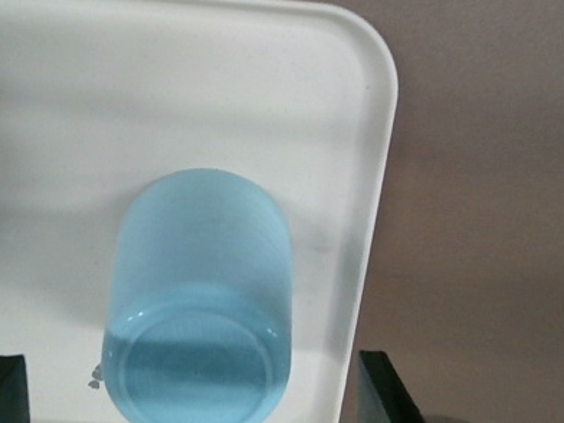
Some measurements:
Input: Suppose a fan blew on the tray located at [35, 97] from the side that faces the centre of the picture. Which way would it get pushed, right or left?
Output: left
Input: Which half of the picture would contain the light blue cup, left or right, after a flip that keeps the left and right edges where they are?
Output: left
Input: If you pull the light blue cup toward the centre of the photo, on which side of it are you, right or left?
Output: right
